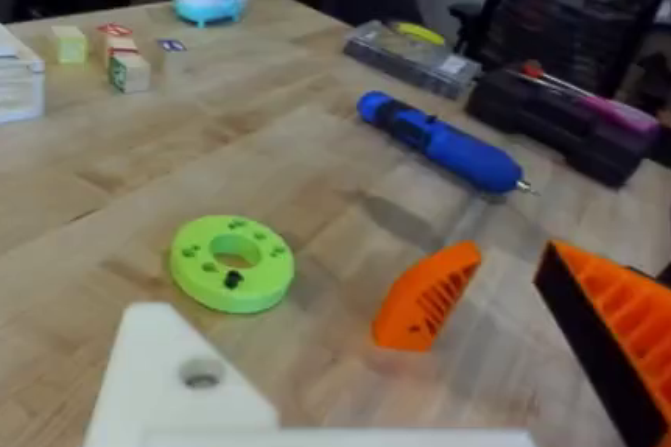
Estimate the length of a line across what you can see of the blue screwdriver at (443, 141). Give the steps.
Real size ≈ 21.4 cm
Endpoints: (366, 95), (526, 191)
Apparent size = √((526 - 366)² + (191 - 95)²) = 187 px
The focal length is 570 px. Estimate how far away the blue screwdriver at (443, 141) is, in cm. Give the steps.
Depth = focal length · real size / apparent size = 570 · 21.4 / 187 = 65.2 cm
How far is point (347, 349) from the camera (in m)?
0.381
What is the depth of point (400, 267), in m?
0.473
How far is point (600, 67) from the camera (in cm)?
158.3
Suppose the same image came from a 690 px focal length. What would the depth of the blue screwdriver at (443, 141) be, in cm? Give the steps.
Depth = focal length · real size / apparent size = 690 · 21.4 / 187 = 79.0 cm
